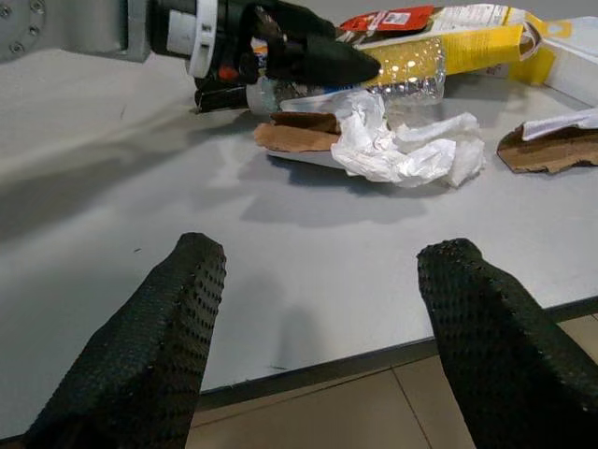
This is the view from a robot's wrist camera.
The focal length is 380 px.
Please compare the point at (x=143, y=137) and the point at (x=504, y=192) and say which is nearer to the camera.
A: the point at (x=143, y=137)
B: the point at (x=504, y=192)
B
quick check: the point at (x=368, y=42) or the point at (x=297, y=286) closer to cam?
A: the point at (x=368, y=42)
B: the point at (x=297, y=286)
B
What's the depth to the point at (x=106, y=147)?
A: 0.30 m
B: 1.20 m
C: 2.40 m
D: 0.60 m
A
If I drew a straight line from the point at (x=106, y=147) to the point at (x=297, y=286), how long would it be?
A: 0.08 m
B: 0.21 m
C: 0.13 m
B
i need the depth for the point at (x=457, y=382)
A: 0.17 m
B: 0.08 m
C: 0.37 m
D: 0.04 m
B
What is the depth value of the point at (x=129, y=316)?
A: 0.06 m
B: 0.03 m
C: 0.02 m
A
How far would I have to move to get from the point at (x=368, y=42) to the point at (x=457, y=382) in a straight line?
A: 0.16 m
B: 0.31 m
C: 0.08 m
B
